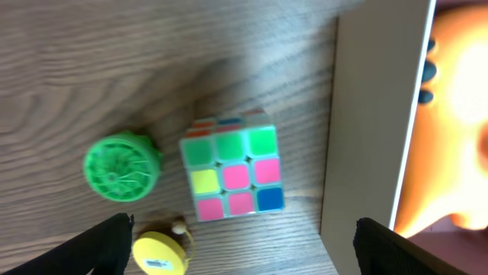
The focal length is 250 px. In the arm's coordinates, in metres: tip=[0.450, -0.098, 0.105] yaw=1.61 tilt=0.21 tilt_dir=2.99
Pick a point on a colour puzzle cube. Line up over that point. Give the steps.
Colour puzzle cube: pixel (227, 145)
Where the gripper would land: (239, 171)
Offset right in the image ≈ -0.007 m
Offset up in the image ≈ 0.016 m
Image right, in the arm's axes = (cos(yaw), sin(yaw)) = (cos(1.61), sin(1.61)) = (-0.039, 0.999)
Image up, in the arm's axes = (-sin(yaw), cos(yaw)) = (-0.999, -0.039)
Move = offset right · image right + offset up · image up = -0.007 · (-0.039, 0.999) + 0.016 · (-0.999, -0.039) = (-0.016, -0.008) m
Target = tip + move = (0.450, -0.098) + (-0.016, -0.008) = (0.434, -0.106) m
Distance to move = √((-0.016)² + (-0.008)²) = 0.018 m
Already lined up (within 0.02 m)? 0.018 < 0.02, so yes
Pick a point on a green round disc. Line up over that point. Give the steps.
Green round disc: pixel (123, 159)
Where the gripper would land: (239, 171)
Offset right in the image ≈ -0.085 m
Offset up in the image ≈ -0.004 m
Image right, in the arm's axes = (cos(yaw), sin(yaw)) = (cos(1.61), sin(1.61)) = (-0.039, 0.999)
Image up, in the arm's axes = (-sin(yaw), cos(yaw)) = (-0.999, -0.039)
Move = offset right · image right + offset up · image up = -0.085 · (-0.039, 0.999) + (-0.004) · (-0.999, -0.039) = (0.007, -0.085) m
Target = tip + move = (0.450, -0.098) + (0.007, -0.085) = (0.457, -0.183) m
Distance to move = √(0.007² + (-0.085)²) = 0.085 m
Already lined up (within 0.02 m)? 0.085 ≥ 0.02, so no
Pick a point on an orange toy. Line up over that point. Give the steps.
Orange toy: pixel (444, 189)
Where the gripper would land: (239, 171)
Offset right in the image ≈ 0.128 m
Offset up in the image ≈ -0.013 m
Image right, in the arm's axes = (cos(yaw), sin(yaw)) = (cos(1.61), sin(1.61)) = (-0.039, 0.999)
Image up, in the arm's axes = (-sin(yaw), cos(yaw)) = (-0.999, -0.039)
Move = offset right · image right + offset up · image up = 0.128 · (-0.039, 0.999) + (-0.013) · (-0.999, -0.039) = (0.008, 0.128) m
Target = tip + move = (0.450, -0.098) + (0.008, 0.128) = (0.458, 0.030) m
Distance to move = √(0.008² + 0.128²) = 0.128 m
Already lined up (within 0.02 m)? 0.128 ≥ 0.02, so no
